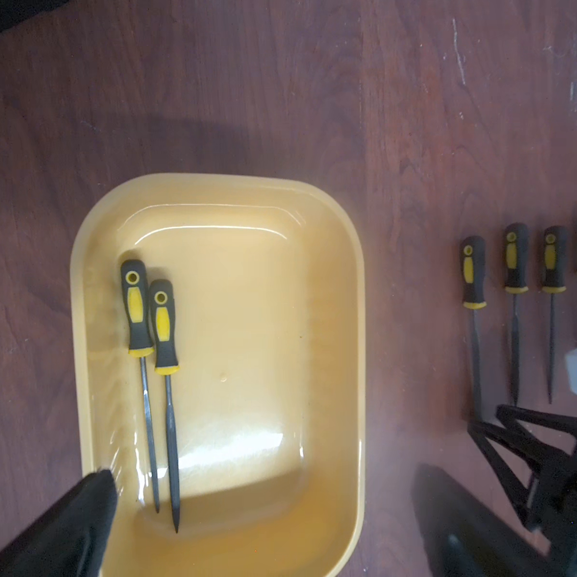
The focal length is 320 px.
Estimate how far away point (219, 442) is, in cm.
25.2
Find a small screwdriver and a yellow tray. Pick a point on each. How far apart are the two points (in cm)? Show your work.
Small screwdriver: pixel (134, 285), depth ≈ 21.5 cm
Yellow tray: pixel (253, 245), depth ≈ 24.9 cm
Gap in the image plane ≈ 8.3 cm
Depth gap = 24.9 - 21.5 = 3.4 cm
Total distance = √(gap in the image plane² + depth gap²) = √(8.3² + 3.4²) = 9.0 cm
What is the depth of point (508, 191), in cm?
31.5
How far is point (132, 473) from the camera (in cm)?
23.3
